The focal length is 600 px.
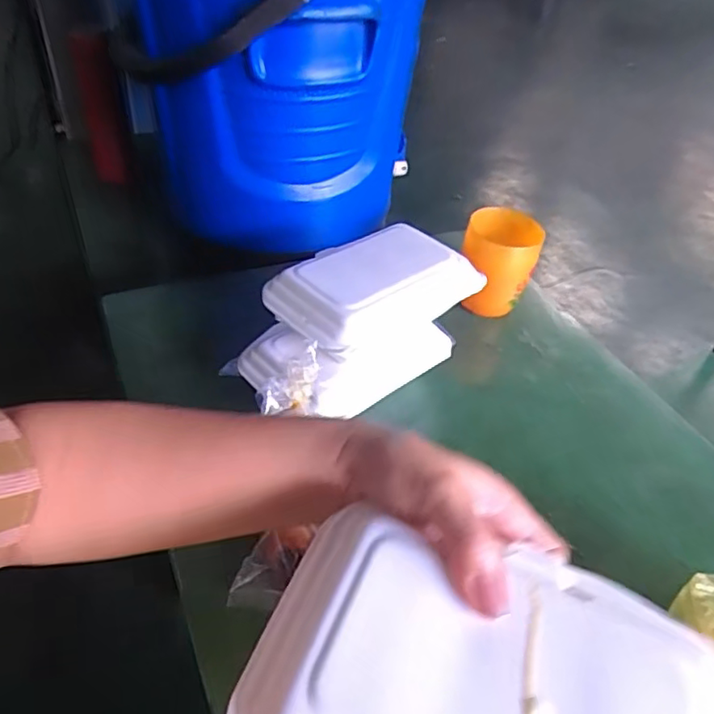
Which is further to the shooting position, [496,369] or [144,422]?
[496,369]

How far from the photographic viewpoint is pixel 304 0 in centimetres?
53.5

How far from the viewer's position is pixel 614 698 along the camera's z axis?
22.0 cm

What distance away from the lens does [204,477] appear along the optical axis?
31.0 centimetres

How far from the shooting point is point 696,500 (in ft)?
1.741

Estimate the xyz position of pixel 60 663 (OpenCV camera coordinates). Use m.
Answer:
(-0.452, 0.468, 0.920)

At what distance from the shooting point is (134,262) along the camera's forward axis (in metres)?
1.083

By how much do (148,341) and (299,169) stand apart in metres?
0.268

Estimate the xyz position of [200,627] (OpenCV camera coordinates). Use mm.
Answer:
(-108, 187, 417)

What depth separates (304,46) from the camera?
0.587 meters

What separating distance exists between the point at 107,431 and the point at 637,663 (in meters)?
0.266

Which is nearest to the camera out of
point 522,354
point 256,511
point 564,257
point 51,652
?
point 256,511

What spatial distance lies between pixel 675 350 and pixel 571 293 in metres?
0.332

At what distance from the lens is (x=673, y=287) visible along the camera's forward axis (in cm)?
179.0

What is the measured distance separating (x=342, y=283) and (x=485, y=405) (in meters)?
0.192

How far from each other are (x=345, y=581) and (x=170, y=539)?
4.82 inches

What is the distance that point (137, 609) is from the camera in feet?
3.110

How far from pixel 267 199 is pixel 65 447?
0.473 metres

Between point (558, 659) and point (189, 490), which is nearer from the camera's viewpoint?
point (558, 659)

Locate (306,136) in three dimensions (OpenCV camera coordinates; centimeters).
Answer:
(-5.5, -24.0, 65.7)

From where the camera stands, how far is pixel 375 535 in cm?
25.8

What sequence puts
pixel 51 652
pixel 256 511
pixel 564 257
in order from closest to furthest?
pixel 256 511 < pixel 51 652 < pixel 564 257

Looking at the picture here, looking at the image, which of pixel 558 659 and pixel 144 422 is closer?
pixel 558 659
